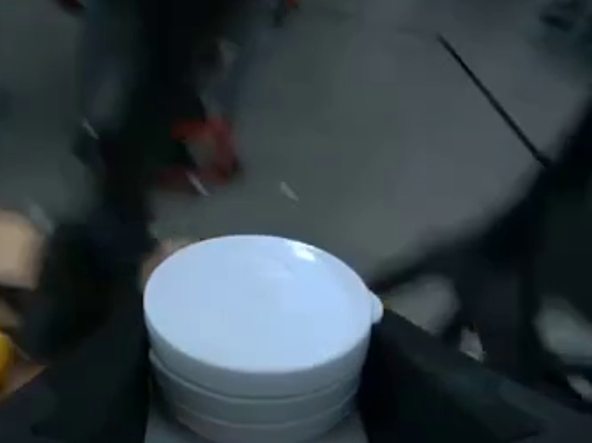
Find the real distance, not the image one, between the upright white bottle at [257, 337] and the spot at [244, 219]. No need to be exact.
7 ft
Which one's nearer, the spot at [334, 75] or the spot at [197, 295]?
the spot at [197, 295]
Can you see whether the spot at [244, 219] or the upright white bottle at [257, 337] is farther from the camera?
the spot at [244, 219]
between the spot at [329, 175] and the spot at [126, 253] which is further from camera
the spot at [329, 175]
Looking at this photo, what's the depth of the spot at [398, 212]? No need to be exact.
9 ft
What's the length of the vector from the spot at [334, 75] to the spot at [341, 350]? No need to be exact.
12 ft
Any idea how far the spot at [126, 253] is from the spot at [398, 212]? No need to be exact.
7 ft
